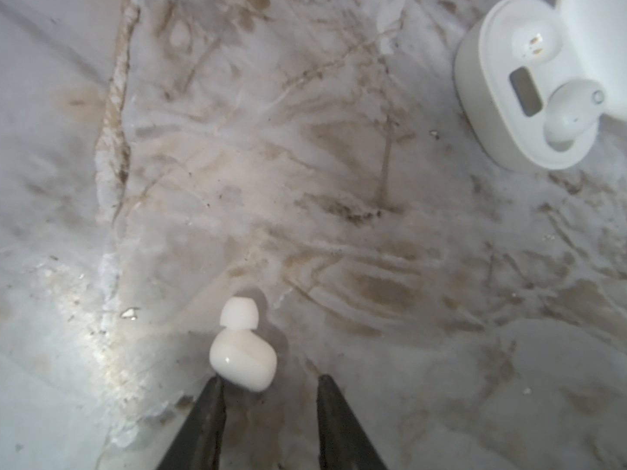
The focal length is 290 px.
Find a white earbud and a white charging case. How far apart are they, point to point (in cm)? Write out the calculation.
White earbud: at (576, 104), depth ~ 9.7 cm
White charging case: at (614, 35), depth ~ 10.3 cm
Gap across the image ~ 3.2 cm
Depth gap = 10.3 - 9.7 = 0.6 cm
Distance = sqrt(gap across the image**2 + depth gap**2) = sqrt(3.2**2 + 0.6**2) = 3.3 cm
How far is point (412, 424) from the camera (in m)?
0.108
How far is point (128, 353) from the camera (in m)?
0.094
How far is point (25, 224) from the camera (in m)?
0.090
